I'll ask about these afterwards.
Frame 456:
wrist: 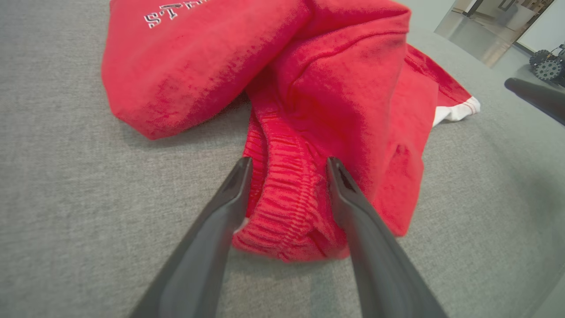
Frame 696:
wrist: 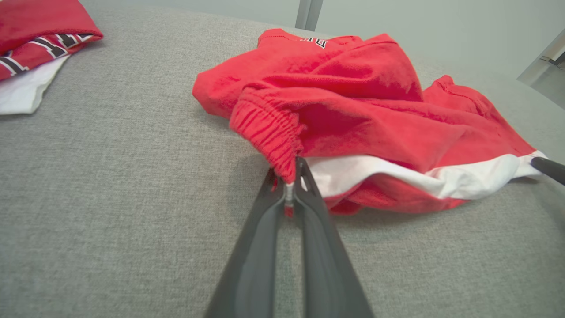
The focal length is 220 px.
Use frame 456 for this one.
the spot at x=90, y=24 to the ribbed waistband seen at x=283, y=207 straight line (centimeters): 22.2
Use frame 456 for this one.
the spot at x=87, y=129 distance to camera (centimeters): 11.3
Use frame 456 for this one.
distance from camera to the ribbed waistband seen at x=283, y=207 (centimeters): 8.7
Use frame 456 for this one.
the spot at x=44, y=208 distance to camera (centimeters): 8.8
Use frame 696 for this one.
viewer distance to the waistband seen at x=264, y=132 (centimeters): 9.2
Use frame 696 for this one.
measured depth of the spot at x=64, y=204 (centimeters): 11.1
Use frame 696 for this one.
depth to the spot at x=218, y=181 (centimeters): 13.6
